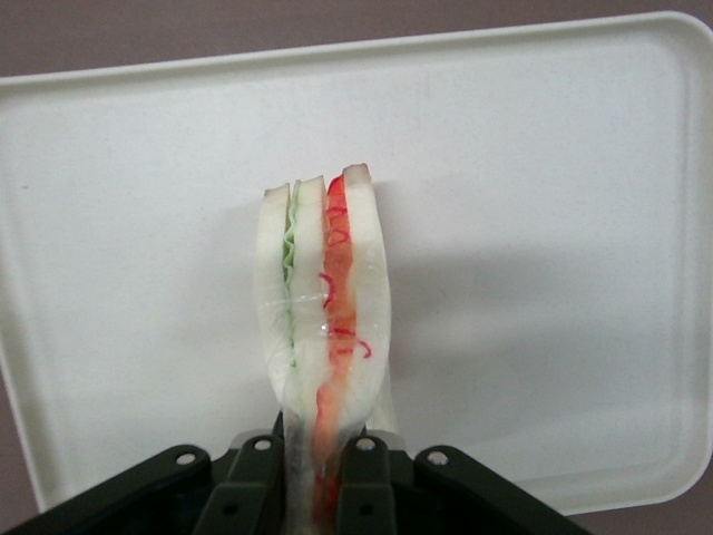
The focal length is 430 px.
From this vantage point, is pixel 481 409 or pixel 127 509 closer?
pixel 127 509

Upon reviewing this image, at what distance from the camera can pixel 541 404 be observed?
250 mm

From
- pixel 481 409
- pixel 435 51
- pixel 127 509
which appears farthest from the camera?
pixel 481 409

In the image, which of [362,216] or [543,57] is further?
[543,57]

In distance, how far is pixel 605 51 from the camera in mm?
219

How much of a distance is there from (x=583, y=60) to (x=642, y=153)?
58mm

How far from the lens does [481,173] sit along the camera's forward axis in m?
0.23

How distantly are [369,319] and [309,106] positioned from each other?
0.13 meters

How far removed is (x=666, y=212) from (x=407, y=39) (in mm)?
168

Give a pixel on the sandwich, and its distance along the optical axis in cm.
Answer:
(323, 334), 13.4 cm

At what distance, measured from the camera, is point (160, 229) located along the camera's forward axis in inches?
8.76

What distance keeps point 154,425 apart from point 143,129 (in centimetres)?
15.9

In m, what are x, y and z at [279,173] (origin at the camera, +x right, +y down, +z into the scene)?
(-0.041, -0.051, 0.221)

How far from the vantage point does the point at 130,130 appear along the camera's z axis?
0.700 feet

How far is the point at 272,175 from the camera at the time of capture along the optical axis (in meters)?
0.22

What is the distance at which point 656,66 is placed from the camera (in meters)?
0.22

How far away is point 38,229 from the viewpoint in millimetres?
219

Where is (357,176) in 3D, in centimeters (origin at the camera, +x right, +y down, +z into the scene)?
(-0.1, -3.7, 16.8)
